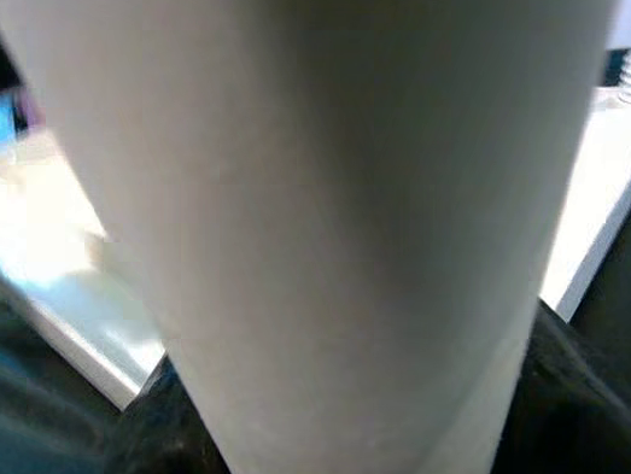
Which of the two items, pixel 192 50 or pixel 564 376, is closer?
pixel 192 50

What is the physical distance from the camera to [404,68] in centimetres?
4.0

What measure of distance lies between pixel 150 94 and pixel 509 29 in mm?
31

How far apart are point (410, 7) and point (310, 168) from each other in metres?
0.015

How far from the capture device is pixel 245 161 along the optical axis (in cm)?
4.4

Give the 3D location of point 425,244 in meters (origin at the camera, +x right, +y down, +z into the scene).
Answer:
(0.011, 0.001, 0.049)

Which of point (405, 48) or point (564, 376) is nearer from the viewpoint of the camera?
point (405, 48)

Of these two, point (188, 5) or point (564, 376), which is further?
point (564, 376)

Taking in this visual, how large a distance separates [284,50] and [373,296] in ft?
0.083

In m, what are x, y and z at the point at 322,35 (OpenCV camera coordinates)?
(0.001, -0.016, 0.039)

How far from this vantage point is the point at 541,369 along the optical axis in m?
0.062

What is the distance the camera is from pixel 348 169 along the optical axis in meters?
0.044

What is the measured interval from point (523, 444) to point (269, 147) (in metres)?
0.048

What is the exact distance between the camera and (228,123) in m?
0.042

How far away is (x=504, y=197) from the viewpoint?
1.95 inches

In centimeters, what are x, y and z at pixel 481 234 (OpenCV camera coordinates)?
(1.7, 0.0, 5.0)

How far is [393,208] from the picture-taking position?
0.151 feet

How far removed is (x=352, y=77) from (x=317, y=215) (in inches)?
0.50

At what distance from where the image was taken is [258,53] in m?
0.039

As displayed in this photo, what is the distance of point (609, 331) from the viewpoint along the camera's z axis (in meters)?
0.189
